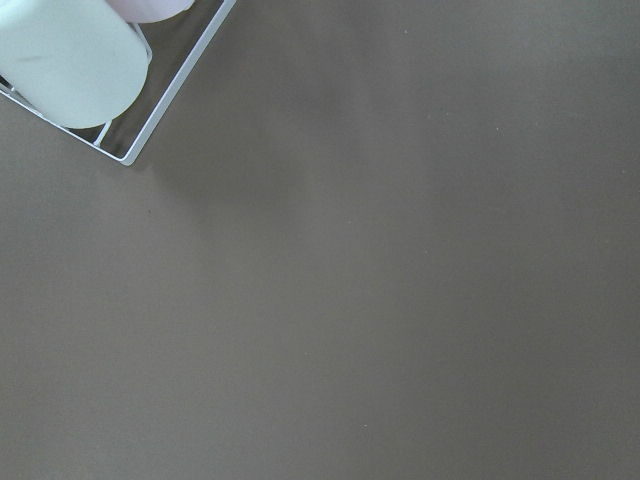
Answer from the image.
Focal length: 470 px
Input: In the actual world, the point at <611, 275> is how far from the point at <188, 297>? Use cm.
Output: Somewhere around 33.9 centimeters.
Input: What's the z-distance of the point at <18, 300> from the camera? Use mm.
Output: 407 millimeters or so.
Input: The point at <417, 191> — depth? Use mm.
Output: I'd estimate 373 millimeters.
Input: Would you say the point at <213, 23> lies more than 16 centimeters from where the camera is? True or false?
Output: True.
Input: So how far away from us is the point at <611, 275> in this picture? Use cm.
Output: Estimated at 36.8 centimeters.
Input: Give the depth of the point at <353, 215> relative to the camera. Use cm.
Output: The point at <353, 215> sits about 37.3 centimeters away.
